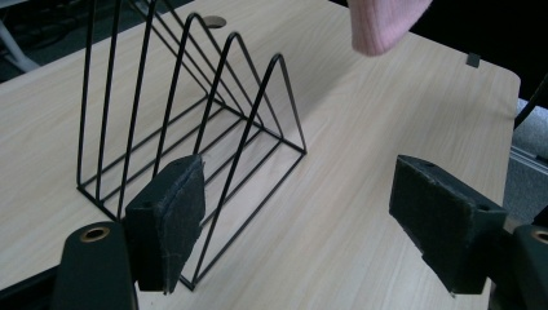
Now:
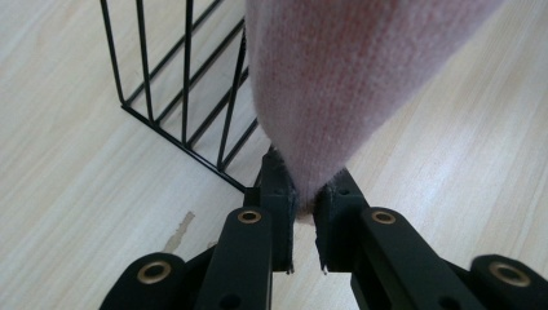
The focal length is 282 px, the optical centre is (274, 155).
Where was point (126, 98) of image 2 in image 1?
[82, 182]
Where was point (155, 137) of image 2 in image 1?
[98, 213]
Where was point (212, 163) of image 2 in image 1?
hidden
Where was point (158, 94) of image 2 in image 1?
[107, 183]
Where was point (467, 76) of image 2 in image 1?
[342, 181]
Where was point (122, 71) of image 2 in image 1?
[84, 163]
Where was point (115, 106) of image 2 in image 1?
[70, 189]
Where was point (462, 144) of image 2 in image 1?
[336, 229]
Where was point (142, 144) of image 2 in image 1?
[85, 218]
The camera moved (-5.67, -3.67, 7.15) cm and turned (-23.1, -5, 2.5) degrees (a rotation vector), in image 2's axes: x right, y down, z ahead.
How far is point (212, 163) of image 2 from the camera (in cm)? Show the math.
Match in image 1: hidden, so can't triangulate
Depth ≈ 21.6 cm
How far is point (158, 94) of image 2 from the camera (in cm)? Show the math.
Match in image 1: (107, 183)
Lens distortion: small
With the camera's turn undone = (107, 183) rotated by (23.1, 5, -2.5) degrees = (132, 75)
Shift in x = 132 - 158 = -26 px
Pixels from centre = 132 - 274 = -142 px
Depth = (focal length * move right - pixels from centre * move ahead) / shift = (282 * (-5.67) - (-142) * 7.15) / (-26) = (-1598.94 - (-1015.3)) / (-26) = -583.64 / (-26) = 22.4 cm
